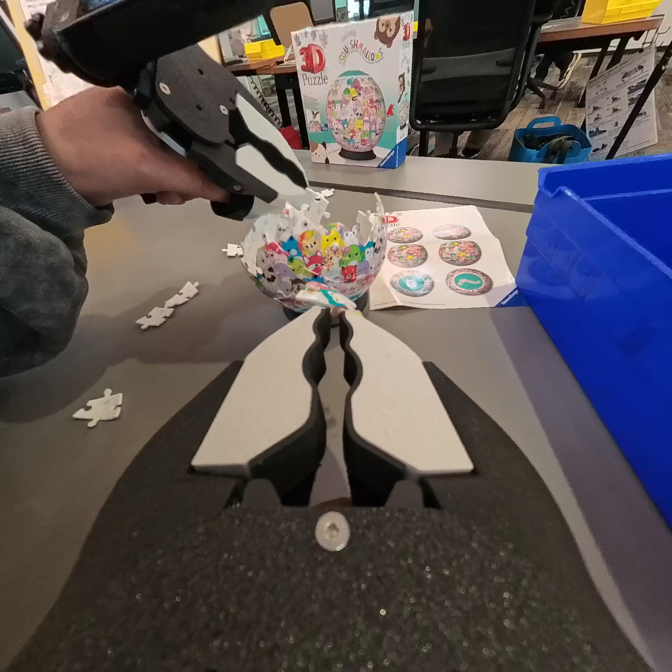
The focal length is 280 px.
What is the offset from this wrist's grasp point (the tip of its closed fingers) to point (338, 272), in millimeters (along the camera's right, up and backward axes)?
(3, 37, -67)

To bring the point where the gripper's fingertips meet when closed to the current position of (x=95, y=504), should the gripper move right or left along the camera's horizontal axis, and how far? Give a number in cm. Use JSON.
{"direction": "left", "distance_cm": 16.2}

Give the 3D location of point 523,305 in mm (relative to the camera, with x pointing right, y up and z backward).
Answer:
(176, 29, -265)

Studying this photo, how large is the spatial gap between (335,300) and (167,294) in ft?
0.947

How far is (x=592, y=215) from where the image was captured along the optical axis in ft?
0.560

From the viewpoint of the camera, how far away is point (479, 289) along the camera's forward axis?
28.5 cm

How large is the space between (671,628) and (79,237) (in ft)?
1.394

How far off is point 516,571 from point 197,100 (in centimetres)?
26.4

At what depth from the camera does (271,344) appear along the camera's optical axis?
0.333 ft

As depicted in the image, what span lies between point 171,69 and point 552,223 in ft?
0.910

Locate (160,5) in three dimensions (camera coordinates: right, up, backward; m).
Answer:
(-0.080, 0.152, -0.130)

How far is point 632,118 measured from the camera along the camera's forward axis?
123.5 cm

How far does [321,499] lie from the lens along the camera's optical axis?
17.7 cm

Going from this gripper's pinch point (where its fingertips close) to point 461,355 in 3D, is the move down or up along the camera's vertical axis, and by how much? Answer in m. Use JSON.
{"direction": "down", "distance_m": 0.027}

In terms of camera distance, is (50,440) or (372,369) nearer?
(372,369)

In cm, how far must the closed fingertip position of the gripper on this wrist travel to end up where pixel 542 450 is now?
16.1

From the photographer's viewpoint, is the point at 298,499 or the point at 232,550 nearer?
the point at 232,550

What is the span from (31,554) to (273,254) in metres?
0.243

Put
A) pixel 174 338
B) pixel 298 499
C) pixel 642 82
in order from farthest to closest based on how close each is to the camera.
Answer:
pixel 642 82 > pixel 174 338 > pixel 298 499

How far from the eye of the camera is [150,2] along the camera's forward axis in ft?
0.421

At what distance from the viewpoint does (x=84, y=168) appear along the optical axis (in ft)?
0.612

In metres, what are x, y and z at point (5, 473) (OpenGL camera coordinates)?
(-0.249, -0.103, -0.213)

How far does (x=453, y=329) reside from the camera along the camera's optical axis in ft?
0.839

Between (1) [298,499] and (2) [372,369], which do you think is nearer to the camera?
(2) [372,369]

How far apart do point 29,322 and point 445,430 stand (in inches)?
11.10

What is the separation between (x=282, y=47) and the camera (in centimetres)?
237.1

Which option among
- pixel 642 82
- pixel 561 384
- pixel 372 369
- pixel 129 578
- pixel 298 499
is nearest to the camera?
pixel 129 578
